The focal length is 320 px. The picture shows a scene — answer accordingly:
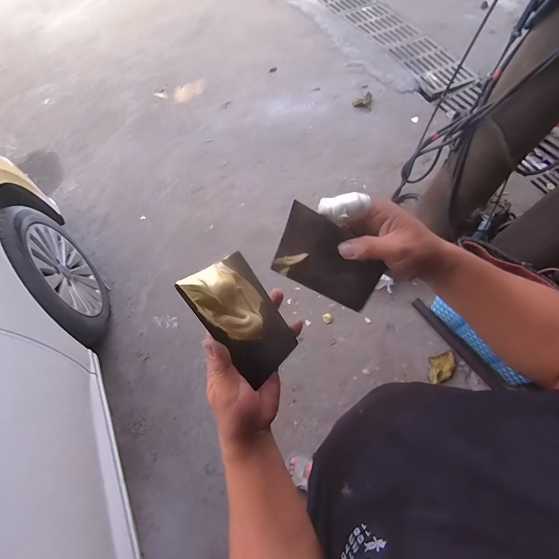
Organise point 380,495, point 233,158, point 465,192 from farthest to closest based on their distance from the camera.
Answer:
point 233,158
point 465,192
point 380,495

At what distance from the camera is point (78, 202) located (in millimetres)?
1916

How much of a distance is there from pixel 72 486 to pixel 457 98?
180.7cm

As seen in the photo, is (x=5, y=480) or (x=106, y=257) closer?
(x=5, y=480)

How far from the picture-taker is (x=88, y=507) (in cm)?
85.3

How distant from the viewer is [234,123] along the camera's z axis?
2084 mm

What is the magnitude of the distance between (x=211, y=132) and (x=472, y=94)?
1.505 meters

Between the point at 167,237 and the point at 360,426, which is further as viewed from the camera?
the point at 167,237

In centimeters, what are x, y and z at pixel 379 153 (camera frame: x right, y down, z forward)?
(62.5, -78.3, 197.7)

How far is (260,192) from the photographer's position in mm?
1841

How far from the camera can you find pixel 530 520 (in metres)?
0.178

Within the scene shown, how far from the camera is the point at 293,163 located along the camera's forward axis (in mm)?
2005

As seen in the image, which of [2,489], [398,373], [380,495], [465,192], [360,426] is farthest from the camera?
[398,373]

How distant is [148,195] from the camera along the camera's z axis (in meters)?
1.916

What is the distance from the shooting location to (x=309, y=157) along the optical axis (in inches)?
79.49

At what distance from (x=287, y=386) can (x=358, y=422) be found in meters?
1.015

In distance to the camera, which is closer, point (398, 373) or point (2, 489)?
point (2, 489)

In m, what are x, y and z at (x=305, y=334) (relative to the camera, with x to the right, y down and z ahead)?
(0.113, 0.240, 1.397)

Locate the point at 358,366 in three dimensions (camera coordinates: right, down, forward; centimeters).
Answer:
(34.6, 38.2, 138.5)

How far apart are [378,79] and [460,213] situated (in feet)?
5.073

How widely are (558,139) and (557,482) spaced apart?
2.810 metres

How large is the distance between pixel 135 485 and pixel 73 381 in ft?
1.555

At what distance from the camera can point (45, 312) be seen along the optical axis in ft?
3.366
